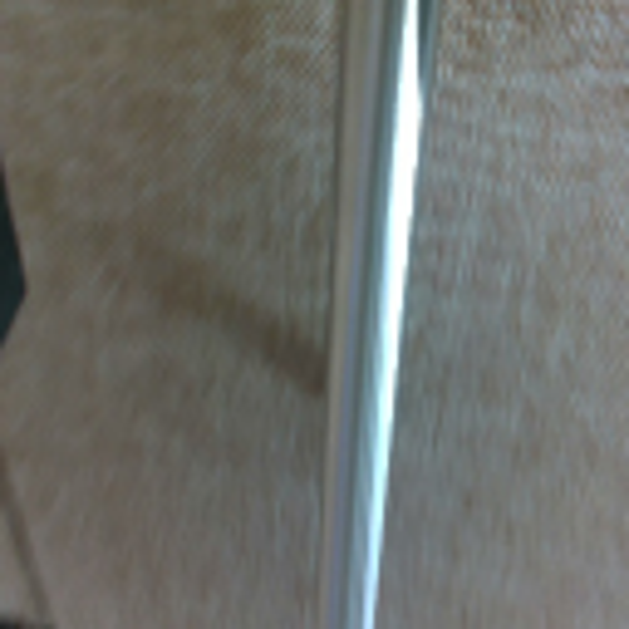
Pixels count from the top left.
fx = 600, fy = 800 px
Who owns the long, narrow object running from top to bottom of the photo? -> The photo doesn't show who owns it, so I can't tell.
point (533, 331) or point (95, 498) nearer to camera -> point (533, 331)
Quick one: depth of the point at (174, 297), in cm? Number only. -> 13.6
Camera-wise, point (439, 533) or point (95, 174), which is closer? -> point (95, 174)
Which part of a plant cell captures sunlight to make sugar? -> The chloroplast
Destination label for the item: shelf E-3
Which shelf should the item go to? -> Shelf E-3
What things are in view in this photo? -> There is a shiny silver bar, a tan textured surface behind it, and part of something dark at the left edge.
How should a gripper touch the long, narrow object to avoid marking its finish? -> Gently, with soft padded fingers
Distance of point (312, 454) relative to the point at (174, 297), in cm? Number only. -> 4.4
